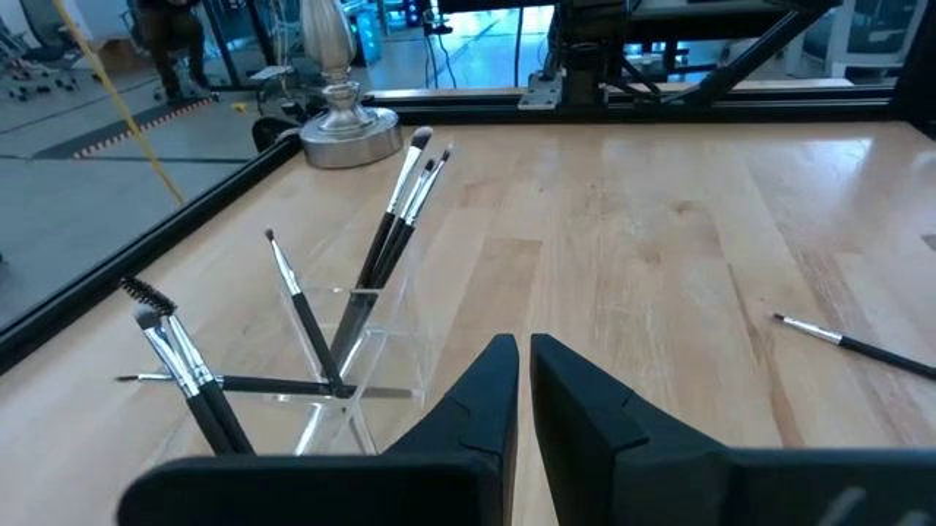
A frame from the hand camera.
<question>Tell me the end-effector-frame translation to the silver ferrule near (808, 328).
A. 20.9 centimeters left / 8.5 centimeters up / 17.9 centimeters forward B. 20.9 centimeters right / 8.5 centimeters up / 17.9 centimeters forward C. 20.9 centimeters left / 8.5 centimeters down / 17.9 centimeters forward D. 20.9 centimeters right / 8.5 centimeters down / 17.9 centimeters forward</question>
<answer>D</answer>
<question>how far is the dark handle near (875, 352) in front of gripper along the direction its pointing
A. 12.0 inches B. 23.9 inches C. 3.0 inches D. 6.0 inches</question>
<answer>D</answer>
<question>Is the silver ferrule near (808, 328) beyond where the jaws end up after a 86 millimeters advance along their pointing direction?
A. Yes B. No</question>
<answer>A</answer>
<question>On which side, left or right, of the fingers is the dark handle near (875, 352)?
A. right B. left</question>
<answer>A</answer>
